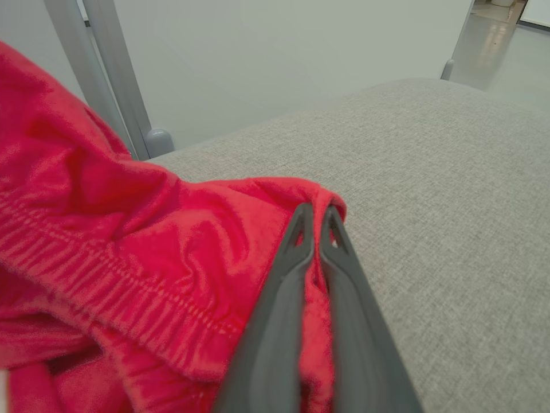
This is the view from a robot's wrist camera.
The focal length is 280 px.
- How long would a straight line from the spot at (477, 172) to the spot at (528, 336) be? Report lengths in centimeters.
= 12.8
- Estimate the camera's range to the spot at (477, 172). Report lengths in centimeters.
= 19.6
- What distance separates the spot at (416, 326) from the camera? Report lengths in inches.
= 4.4
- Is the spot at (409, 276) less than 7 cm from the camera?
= no
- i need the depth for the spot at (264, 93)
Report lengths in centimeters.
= 57.0
